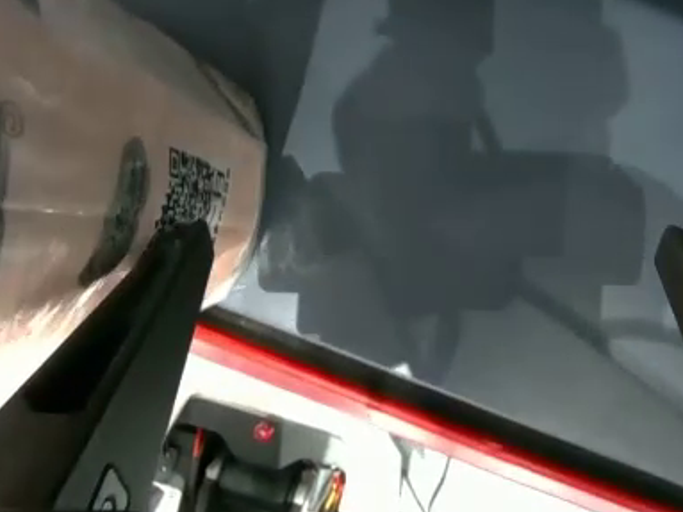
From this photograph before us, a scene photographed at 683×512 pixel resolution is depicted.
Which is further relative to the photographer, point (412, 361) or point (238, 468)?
point (238, 468)

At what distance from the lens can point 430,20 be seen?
187 mm

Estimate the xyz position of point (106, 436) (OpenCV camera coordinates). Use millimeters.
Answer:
(-32, 25, 82)

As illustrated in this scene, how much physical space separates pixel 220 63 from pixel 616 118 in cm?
13.0

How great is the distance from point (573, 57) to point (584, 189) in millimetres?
42

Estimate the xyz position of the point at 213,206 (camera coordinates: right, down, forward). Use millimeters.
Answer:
(-33, -13, 158)

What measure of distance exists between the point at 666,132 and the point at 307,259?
0.123 m

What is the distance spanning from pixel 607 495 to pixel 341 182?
0.447 feet

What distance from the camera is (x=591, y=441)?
187 mm

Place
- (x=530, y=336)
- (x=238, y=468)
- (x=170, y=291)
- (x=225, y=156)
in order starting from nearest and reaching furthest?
(x=170, y=291), (x=225, y=156), (x=530, y=336), (x=238, y=468)

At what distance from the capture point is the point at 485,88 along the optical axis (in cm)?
18.6

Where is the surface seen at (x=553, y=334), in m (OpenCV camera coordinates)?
(0.070, 0.026, 0.187)

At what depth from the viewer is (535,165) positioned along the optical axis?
0.606ft

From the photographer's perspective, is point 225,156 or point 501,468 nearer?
point 225,156

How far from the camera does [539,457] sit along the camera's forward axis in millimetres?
190

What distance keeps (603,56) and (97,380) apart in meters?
0.171

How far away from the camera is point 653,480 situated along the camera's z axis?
0.611 ft

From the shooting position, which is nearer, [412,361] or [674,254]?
[674,254]

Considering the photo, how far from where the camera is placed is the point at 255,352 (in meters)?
0.202

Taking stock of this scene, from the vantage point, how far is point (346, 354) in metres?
0.197

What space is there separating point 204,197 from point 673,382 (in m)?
0.156

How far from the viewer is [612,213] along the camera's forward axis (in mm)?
182

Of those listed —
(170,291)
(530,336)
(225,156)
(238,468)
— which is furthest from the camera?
(238,468)
